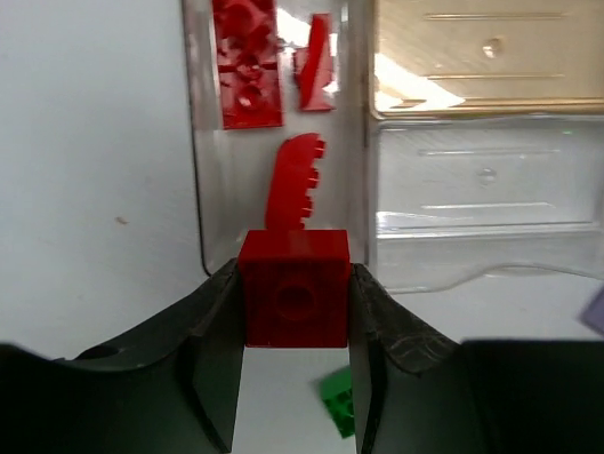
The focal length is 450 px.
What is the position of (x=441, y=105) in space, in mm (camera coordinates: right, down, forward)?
(80, -69, 252)

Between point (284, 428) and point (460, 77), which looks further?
point (284, 428)

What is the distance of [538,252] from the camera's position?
273mm

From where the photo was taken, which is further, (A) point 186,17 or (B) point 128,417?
(A) point 186,17

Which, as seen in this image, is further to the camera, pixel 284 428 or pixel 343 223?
pixel 284 428

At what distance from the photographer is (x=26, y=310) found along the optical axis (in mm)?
277

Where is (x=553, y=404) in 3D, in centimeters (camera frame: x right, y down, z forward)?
(1.8, 1.2, 3.1)

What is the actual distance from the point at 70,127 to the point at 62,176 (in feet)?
0.094

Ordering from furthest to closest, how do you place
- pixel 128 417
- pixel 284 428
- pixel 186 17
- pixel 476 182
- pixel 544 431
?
pixel 284 428
pixel 476 182
pixel 186 17
pixel 128 417
pixel 544 431

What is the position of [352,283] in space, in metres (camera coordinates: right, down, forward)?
(0.014, 0.016, 0.126)

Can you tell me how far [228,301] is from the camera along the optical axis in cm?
11.1

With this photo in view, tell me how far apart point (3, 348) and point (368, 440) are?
73 mm

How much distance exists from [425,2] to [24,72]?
22.3 centimetres

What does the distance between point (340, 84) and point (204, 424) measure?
203 mm

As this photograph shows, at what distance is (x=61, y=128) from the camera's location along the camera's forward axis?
9.97 inches

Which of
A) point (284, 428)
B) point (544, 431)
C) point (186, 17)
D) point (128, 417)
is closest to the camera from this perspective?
point (544, 431)

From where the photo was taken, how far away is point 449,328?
0.284m

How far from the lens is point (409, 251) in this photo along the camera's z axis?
0.891 feet

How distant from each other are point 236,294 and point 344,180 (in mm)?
152

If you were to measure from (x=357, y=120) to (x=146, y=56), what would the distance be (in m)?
0.122

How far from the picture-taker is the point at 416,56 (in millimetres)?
246

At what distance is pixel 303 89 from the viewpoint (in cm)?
23.6

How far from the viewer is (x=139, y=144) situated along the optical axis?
25.6cm
